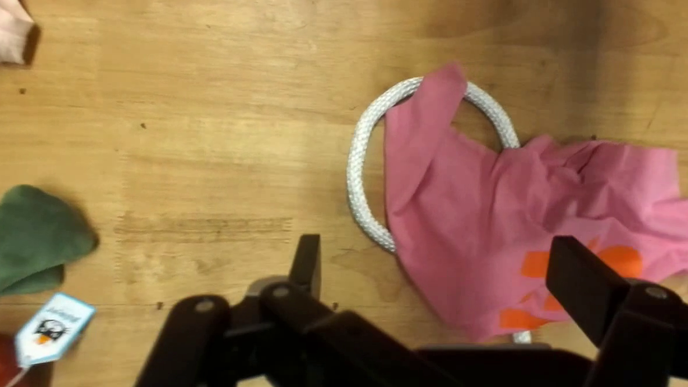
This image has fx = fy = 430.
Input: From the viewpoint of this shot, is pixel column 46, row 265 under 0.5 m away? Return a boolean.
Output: True
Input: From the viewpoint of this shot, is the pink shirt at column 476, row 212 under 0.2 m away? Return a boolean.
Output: False
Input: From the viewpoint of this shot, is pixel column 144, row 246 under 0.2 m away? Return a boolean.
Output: False
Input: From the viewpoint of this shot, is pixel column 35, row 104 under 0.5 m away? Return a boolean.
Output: True
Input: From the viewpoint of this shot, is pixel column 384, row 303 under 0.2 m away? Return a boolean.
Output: False
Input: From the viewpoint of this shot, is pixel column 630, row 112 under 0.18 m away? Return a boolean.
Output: False
